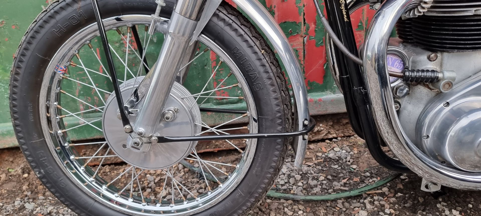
Does the gap between the lens and the wire spoke at pixel [210, 90] exceed 40 cm? Answer: Yes.
Does the gap between the lens and the spot at pixel [154, 85] exceed 100 cm? Answer: No.
Does the gap between the lens and the spot at pixel [416, 47] exceed 60 cm? Answer: Yes.
Does the gap between the lens and the spot at pixel [471, 137] exceed 200 cm? Answer: No.
